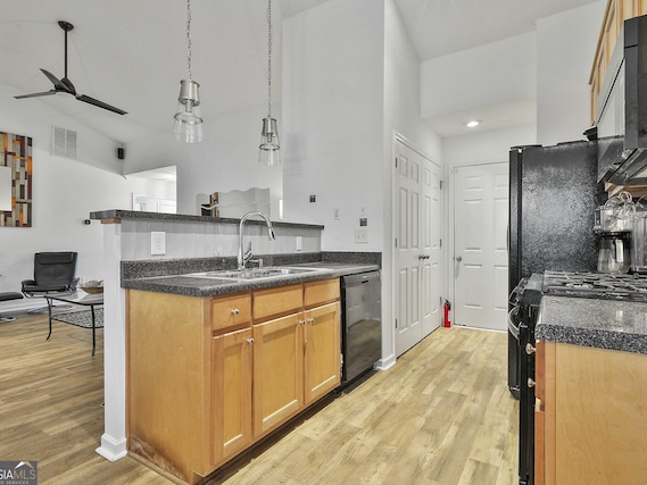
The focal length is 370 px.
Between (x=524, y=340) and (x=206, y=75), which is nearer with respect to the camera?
(x=524, y=340)

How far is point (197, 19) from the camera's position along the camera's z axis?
12.5 feet

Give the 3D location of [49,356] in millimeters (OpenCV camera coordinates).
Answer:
(-2470, 1026, 3367)

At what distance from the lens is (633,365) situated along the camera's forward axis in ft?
2.31

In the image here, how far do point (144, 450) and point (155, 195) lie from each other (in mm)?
6682

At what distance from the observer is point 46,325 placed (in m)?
4.58

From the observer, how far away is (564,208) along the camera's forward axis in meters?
2.32

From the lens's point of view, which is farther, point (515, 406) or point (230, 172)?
point (230, 172)

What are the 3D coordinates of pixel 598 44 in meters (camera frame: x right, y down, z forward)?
(1.75, -1.26, 2.32)

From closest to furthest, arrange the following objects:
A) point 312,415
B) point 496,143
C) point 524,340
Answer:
point 524,340 → point 312,415 → point 496,143

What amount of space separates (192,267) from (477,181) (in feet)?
11.7

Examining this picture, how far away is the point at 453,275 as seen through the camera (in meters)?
4.59

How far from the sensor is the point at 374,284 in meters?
2.93

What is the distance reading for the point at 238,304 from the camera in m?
1.68

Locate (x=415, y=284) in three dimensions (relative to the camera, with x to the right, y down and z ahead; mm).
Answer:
(938, 429, 3747)

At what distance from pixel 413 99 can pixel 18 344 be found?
4688 mm

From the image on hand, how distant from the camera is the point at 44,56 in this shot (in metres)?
4.66

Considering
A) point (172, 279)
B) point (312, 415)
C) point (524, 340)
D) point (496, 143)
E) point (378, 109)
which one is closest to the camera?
point (524, 340)

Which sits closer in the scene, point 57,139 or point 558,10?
point 558,10

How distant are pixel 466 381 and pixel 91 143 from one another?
697 cm

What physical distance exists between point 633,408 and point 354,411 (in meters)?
1.80

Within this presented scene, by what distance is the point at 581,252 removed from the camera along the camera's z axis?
2.27 metres

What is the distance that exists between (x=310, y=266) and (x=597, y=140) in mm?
2009
